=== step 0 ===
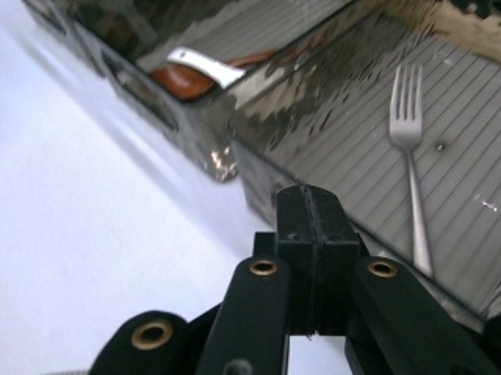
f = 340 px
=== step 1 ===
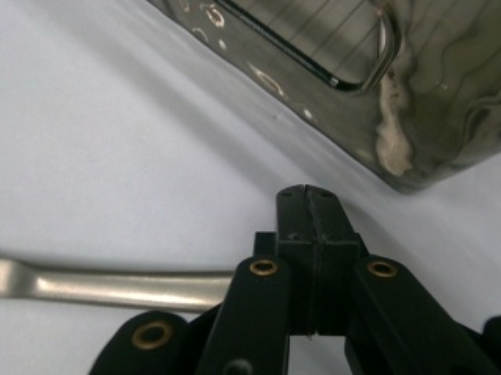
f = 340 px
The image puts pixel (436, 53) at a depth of 5.9 cm.
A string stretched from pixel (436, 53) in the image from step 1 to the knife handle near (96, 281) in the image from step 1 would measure 10.7 cm.
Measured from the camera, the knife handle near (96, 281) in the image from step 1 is 10.6 cm away.
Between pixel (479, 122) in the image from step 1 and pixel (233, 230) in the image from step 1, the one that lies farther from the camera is pixel (233, 230) in the image from step 1.
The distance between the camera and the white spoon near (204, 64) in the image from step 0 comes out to 28.7 cm.
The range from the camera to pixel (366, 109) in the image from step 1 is 8.7 cm.
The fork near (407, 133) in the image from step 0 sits 24.7 cm from the camera.
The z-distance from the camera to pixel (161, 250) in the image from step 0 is 22.1 cm.
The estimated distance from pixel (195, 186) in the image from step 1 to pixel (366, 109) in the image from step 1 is 6.0 cm.
